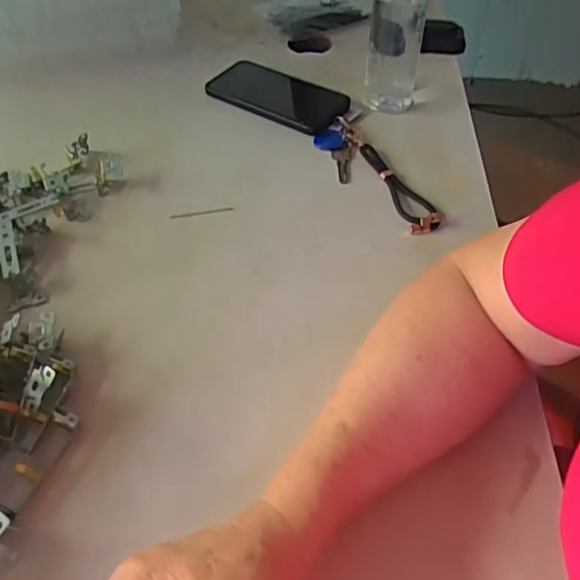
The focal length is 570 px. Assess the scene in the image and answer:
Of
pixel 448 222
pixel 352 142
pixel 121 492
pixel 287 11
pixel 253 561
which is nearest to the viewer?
pixel 253 561

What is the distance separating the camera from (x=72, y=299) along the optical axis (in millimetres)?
480

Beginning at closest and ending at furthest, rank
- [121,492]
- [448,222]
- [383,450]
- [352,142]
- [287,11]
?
[383,450], [121,492], [448,222], [352,142], [287,11]

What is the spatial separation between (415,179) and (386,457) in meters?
0.331

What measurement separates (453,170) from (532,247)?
0.278 meters

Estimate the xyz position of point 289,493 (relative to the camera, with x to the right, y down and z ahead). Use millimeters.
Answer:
(0, 111, 307)

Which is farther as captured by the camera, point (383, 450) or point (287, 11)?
point (287, 11)

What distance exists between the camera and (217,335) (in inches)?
18.20

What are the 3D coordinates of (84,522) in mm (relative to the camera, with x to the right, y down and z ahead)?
(-131, 148, 360)

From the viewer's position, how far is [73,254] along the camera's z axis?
20.17 inches

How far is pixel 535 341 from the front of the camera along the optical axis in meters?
0.367

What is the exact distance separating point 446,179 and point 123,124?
0.415 m

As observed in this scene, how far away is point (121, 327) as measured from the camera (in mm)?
460

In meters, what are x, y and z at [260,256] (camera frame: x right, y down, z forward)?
(-0.028, -0.031, 0.528)

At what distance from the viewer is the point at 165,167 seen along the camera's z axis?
699mm

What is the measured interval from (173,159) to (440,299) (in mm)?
432

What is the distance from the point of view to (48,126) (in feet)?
2.415

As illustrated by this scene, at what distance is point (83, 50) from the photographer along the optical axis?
684mm

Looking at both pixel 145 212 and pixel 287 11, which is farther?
pixel 287 11

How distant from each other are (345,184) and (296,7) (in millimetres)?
394

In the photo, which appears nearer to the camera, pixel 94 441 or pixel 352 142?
pixel 94 441

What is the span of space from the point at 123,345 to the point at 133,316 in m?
0.028

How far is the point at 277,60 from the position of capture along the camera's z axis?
736mm
